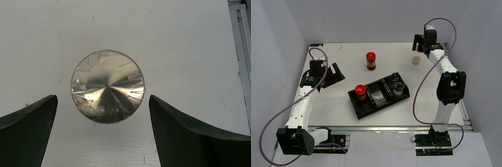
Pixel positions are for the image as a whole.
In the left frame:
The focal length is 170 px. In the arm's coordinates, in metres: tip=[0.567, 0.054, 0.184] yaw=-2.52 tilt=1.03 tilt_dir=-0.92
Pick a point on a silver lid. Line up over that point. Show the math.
Silver lid: pixel (107, 86)
Where the gripper would land: (103, 99)
Gap right in the image ~ 0.004 m
Gap up in the image ~ 0.012 m
Image right, in the arm's axes = (cos(yaw), sin(yaw)) = (cos(-2.52), sin(-2.52)) = (-0.813, -0.582)
Image up, in the arm's axes = (-sin(yaw), cos(yaw)) = (0.582, -0.813)
Move = gap right * image right + gap up * image up = 0.004 * (-0.813, -0.582) + 0.012 * (0.582, -0.813) = (0.004, -0.012) m
Target = tip + move = (0.567, 0.054) + (0.004, -0.012) = (0.571, 0.042) m
Distance to move = sqrt(0.004**2 + (-0.012)**2) = 0.013 m
Lined up before moving (within 0.02 m)? 0.013 < 0.02, so yes
